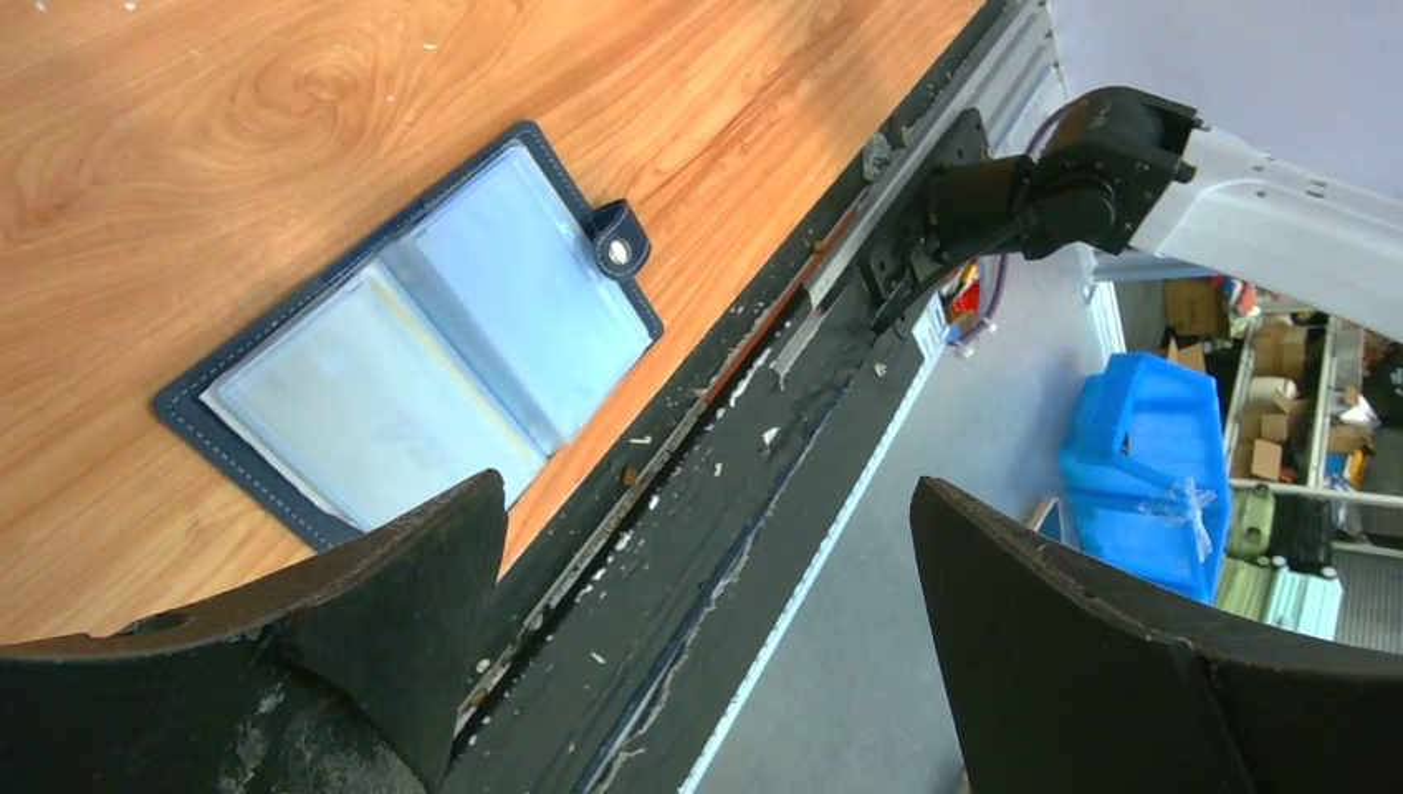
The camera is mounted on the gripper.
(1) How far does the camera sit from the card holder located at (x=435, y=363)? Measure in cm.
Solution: Maybe 24.1 cm.
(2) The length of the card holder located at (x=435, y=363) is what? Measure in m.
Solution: It's 0.163 m long.
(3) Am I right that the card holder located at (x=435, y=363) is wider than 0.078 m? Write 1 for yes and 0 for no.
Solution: 1
